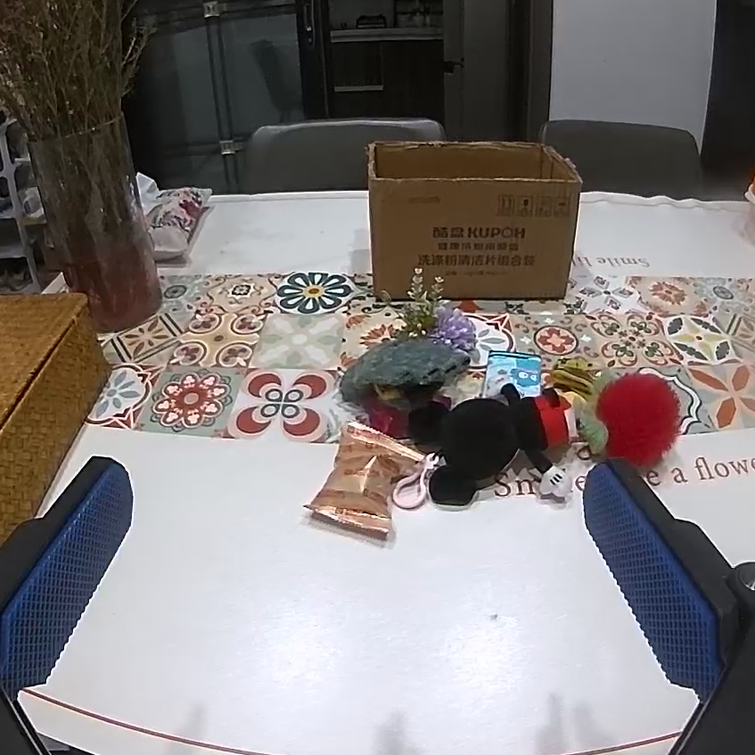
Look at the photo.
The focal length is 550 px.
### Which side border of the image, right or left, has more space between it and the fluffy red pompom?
left

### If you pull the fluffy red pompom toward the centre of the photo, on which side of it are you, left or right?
left

